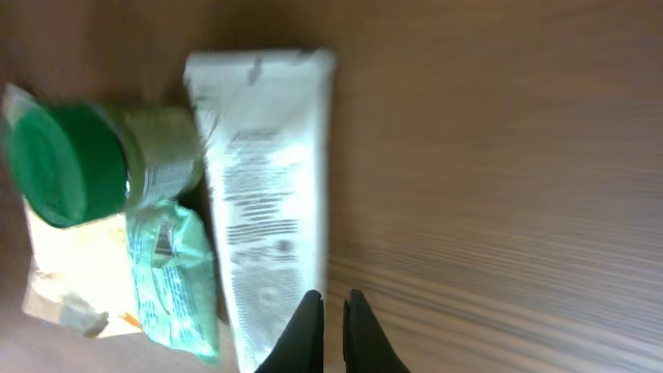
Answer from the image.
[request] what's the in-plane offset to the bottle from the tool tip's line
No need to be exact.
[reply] 11 centimeters to the left and 1 centimeter up, then it's aligned.
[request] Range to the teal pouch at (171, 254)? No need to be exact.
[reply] 22 centimeters from the camera.
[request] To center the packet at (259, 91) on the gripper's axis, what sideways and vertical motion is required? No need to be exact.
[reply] Move 4 centimeters to the left and 4 centimeters up to align with the packet at (259, 91).
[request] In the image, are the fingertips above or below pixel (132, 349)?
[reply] In the image, the fingertips are above pixel (132, 349).
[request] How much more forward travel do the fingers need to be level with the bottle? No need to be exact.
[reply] About 8 centimeters along the axis.
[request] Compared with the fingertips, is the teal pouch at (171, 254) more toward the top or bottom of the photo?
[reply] The teal pouch at (171, 254) is closer to the top edge than the fingertips.
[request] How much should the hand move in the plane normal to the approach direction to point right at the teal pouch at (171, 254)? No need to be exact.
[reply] To line the gripper up with the teal pouch at (171, 254) in its own frame, it should move 11 centimeters to the left and 6 centimeters down.
